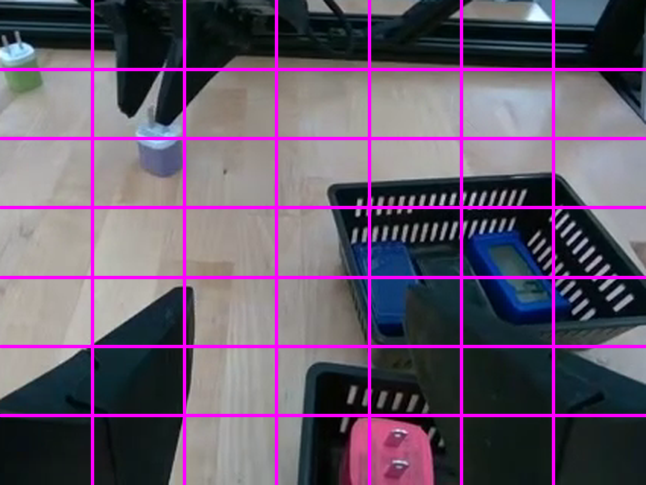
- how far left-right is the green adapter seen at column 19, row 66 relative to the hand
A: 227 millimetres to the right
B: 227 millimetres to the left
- B
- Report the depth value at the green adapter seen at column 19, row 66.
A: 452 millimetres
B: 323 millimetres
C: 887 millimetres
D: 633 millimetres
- A
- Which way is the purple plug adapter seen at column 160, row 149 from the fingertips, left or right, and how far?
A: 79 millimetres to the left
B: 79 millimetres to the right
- A
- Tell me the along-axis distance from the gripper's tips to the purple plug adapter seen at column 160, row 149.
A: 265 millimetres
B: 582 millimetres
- A
